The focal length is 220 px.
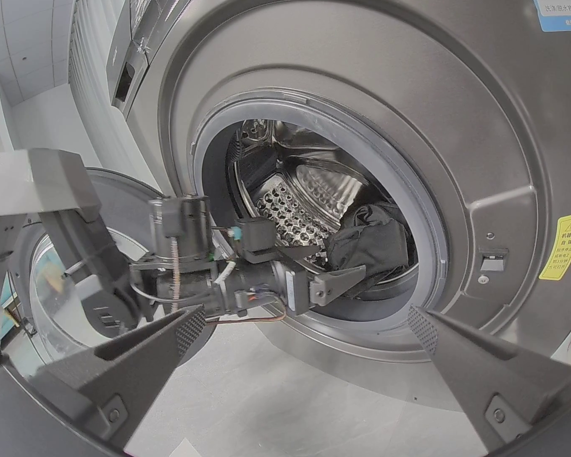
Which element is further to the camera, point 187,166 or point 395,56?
point 187,166

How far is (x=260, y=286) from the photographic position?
22.1cm

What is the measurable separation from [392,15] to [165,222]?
0.207 meters

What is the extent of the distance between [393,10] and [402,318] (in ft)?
0.853

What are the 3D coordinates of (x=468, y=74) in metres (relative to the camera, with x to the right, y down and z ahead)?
(0.085, -0.069, 0.064)

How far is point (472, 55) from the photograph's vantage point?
5.7 cm

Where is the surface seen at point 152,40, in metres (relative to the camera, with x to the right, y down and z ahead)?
(-0.145, -0.189, 0.156)

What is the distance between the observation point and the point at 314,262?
431 mm

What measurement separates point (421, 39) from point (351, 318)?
31.4 cm

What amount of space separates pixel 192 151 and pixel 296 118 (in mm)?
161

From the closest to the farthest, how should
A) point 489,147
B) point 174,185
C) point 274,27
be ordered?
point 489,147 → point 274,27 → point 174,185

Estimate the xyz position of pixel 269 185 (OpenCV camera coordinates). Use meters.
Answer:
(-0.041, -0.113, 0.562)

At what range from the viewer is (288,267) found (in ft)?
0.698

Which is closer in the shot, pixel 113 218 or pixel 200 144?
pixel 200 144

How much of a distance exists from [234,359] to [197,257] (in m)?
0.641

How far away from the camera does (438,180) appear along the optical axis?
0.112 metres

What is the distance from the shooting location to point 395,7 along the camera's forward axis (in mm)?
62

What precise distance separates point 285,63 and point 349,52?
1.81 inches

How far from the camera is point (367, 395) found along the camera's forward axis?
43.7cm

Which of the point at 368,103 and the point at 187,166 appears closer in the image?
the point at 368,103

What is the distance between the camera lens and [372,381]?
15.18 inches

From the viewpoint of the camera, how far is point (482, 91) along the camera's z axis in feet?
0.214

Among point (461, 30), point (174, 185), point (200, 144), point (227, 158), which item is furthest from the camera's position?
point (174, 185)
